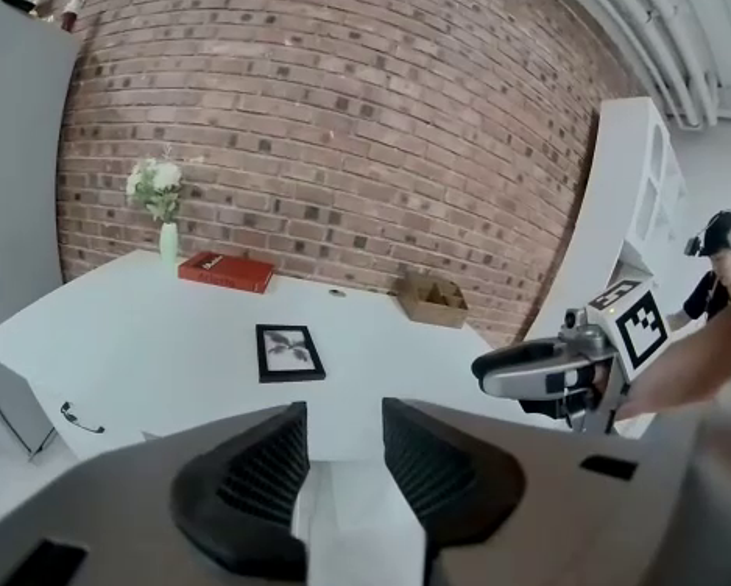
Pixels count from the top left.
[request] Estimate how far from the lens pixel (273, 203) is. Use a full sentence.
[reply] Pixel (273, 203) appears at a camera distance of 66.3 cm.
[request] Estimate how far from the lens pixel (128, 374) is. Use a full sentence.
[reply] Pixel (128, 374) appears at a camera distance of 24.5 cm.
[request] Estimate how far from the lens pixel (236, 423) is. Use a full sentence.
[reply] Pixel (236, 423) appears at a camera distance of 7.9 cm.
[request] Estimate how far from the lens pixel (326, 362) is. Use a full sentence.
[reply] Pixel (326, 362) appears at a camera distance of 44.3 cm.
